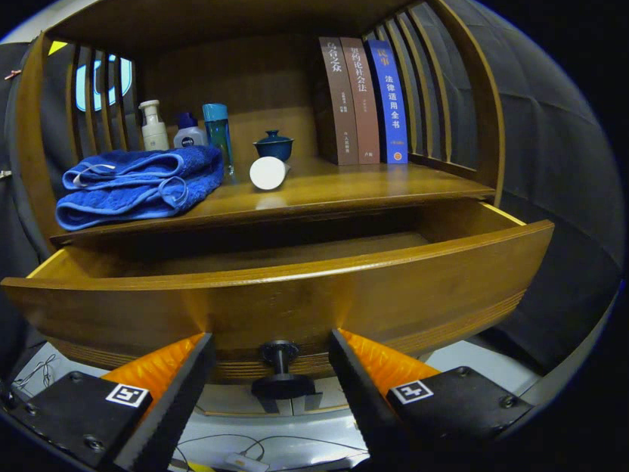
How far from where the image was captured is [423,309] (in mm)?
151

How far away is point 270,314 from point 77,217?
24.0 cm

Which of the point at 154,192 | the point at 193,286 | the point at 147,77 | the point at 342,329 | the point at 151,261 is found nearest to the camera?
the point at 193,286

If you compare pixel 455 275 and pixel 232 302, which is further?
pixel 455 275

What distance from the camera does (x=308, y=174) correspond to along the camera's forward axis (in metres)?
0.33

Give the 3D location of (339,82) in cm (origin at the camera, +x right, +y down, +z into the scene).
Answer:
(5.3, -27.4, 31.6)

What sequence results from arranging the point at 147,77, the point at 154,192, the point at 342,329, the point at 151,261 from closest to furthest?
the point at 342,329
the point at 154,192
the point at 151,261
the point at 147,77

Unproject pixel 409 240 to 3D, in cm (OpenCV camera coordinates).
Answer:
(14.7, 0.7, 36.1)

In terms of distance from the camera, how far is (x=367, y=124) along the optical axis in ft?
1.17

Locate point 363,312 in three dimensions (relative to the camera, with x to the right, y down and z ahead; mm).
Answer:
(30, 51, 139)

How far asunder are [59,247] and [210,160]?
0.23 meters

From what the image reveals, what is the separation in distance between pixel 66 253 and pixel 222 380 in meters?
0.24

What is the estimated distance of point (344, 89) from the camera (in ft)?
1.06

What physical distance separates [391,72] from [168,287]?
45.1cm

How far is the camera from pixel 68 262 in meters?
0.17

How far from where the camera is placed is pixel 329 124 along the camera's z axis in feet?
1.26

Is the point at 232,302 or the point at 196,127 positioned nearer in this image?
the point at 232,302

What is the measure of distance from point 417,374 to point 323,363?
7.5 centimetres

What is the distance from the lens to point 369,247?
1.122ft

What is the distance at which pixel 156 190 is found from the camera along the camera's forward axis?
19.2cm

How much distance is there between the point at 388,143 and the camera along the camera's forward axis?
0.37 meters

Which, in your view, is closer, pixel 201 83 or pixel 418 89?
pixel 418 89

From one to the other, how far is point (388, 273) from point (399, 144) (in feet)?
1.10
